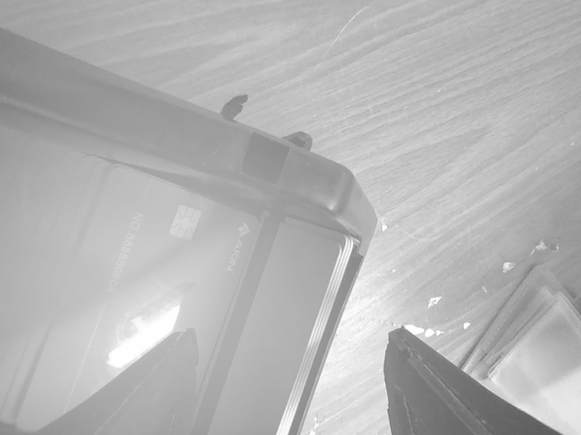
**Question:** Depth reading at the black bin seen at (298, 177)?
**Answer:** 65mm

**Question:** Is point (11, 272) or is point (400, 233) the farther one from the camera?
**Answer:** point (400, 233)

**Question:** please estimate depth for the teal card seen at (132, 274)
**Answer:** 120mm

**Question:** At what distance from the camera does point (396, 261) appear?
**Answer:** 166mm

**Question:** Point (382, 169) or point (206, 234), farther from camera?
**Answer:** point (382, 169)

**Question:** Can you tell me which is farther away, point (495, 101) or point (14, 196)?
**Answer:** point (495, 101)

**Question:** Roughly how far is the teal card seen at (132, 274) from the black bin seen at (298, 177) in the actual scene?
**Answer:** 81mm

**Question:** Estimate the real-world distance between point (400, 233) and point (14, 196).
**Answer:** 147mm

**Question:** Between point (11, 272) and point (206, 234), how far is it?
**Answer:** 61mm

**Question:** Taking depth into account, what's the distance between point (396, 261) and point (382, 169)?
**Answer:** 42mm

